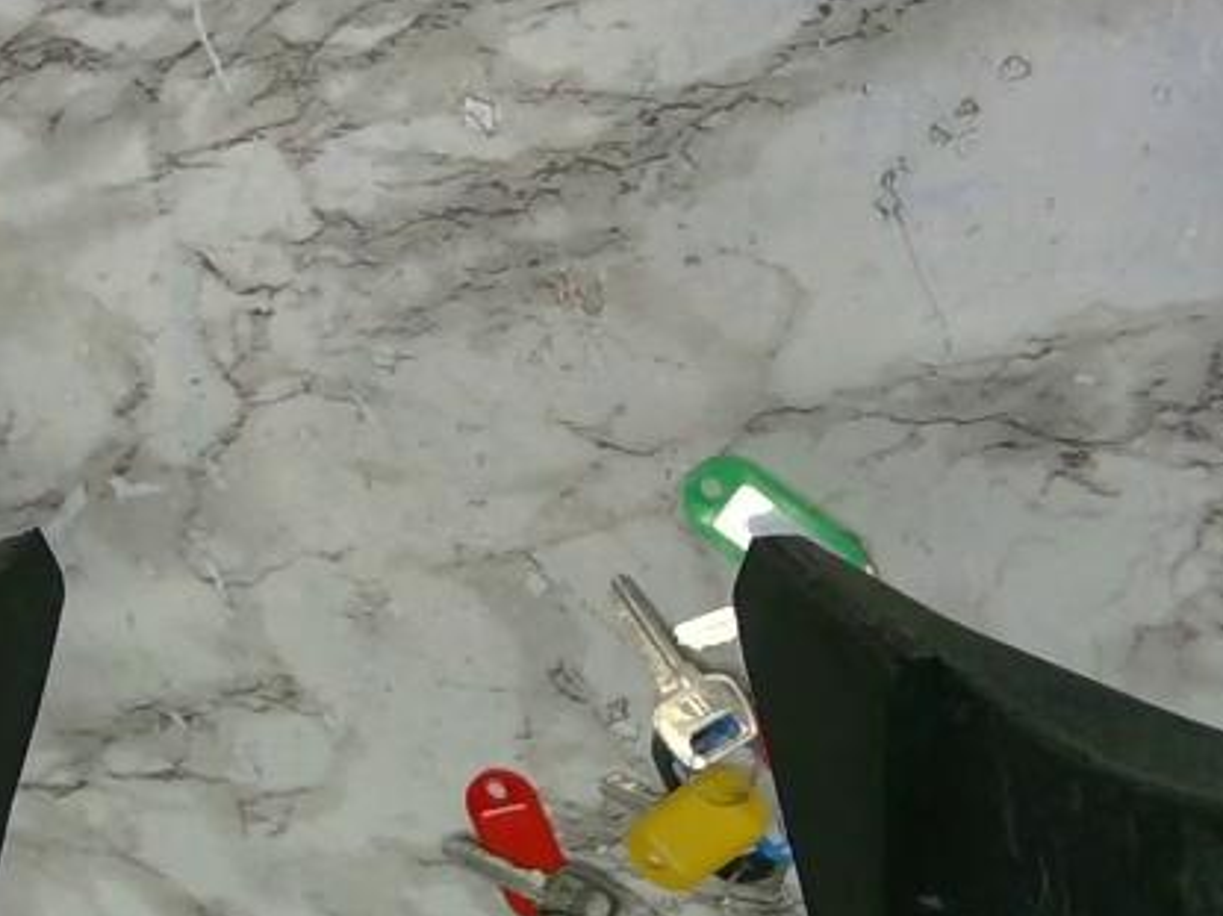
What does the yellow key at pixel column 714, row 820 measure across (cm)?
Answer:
approx. 2 cm
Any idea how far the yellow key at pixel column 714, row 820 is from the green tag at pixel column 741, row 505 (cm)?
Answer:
approx. 8 cm
